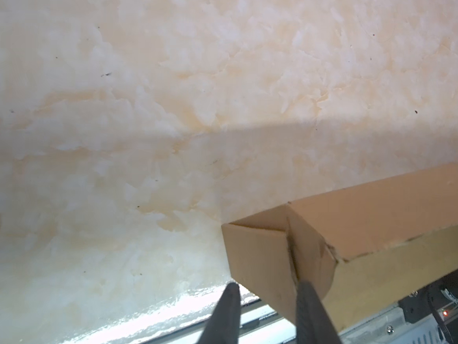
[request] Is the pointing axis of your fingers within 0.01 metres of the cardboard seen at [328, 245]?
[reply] no
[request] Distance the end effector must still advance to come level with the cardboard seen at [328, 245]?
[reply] 1.0 inches
